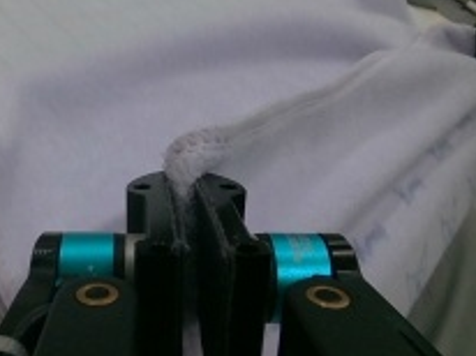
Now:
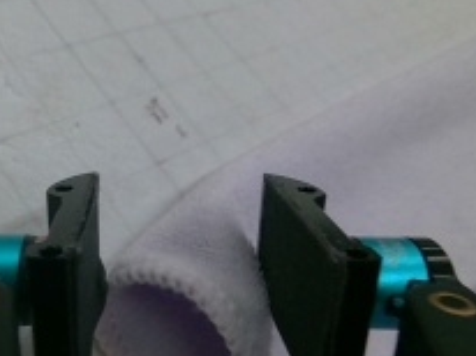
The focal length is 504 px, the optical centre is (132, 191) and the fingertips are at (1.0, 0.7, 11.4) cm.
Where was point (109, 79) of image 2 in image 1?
out of view
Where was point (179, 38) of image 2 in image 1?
[0, 6]
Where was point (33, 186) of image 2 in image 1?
out of view
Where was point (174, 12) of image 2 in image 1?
out of view
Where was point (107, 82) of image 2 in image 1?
out of view
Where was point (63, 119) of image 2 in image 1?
out of view
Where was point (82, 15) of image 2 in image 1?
out of view
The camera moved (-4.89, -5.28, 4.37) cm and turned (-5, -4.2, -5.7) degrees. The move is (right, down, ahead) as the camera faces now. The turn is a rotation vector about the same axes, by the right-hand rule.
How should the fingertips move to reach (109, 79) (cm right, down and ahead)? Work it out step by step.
In image 1: out of view, so can't triangulate
Estimated depth ≈ 15.1 cm
Right of the camera = (x - centre x) * depth / focal length = (109 - 132) * 15.1 / 504 = -0.7 cm
Down from the camera = (y - centre y) * depth / focal length = (79 - 191) * 15.1 / 504 = -3.4 cm
Offset = (right, down, depth) - fingertips = (-0.7, -3.4, 15.1) - (1.0, 0.7, 11.4) = (-1.7, -4.1, 3.7) cm
Between the fingers? no
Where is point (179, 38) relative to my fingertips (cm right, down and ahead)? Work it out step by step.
In image 1: (0, 6)
Lens distortion: small
Corrected for the turn = (0, 6) rotated by (5, 4.2, 5.7) degrees = (56, -53)
Disparity in x = 56 - 179 = -123 px
Pixels from centre = 56 - 132 = -76 px
Depth = (focal length * move right - pixels from centre * move ahead) / disparity = (504 * (-4.89) - (-76) * 4.37) / (-123) = (-2464.56 - (-332.12)) / (-123) = -2132.44 / (-123) = 17.3 cm
Right of the camera = (x - centre x) * depth / focal length = (179 - 132) * 17.3 / 504 = 1.6 cm
Down from the camera = (y - centre y) * depth / focal length = (38 - 191) * 17.3 / 504 = -5.3 cm
Offset = (right, down, depth) - fingertips = (1.6, -5.3, 17.3) - (1.0, 0.7, 11.4) = (0.6, -6.0, 5.9) cm
Between the fingers? no
